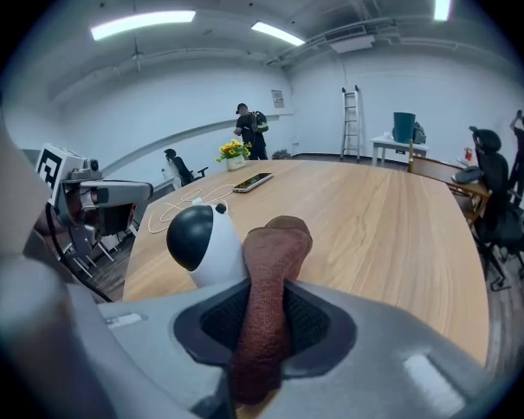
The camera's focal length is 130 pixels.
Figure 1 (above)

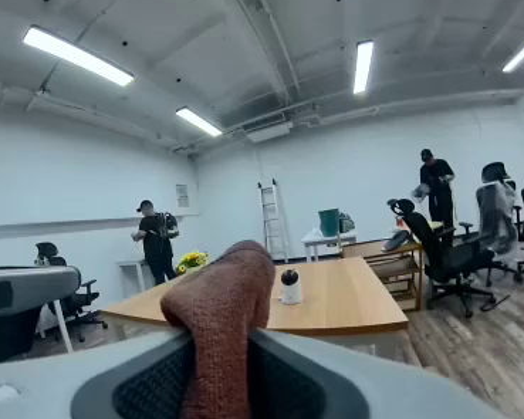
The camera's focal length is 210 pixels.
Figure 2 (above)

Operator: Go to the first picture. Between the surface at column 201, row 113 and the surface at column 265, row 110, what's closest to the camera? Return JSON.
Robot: {"estimate": "surface at column 201, row 113"}
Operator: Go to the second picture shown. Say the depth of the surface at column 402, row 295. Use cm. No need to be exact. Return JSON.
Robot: {"estimate_cm": 185}
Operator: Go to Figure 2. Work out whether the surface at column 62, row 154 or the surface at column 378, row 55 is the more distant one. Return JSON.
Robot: {"estimate": "surface at column 378, row 55"}
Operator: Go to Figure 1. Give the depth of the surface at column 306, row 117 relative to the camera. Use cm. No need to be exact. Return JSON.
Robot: {"estimate_cm": 342}
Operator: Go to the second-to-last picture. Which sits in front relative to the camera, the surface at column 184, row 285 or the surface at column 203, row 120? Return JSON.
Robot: {"estimate": "surface at column 184, row 285"}
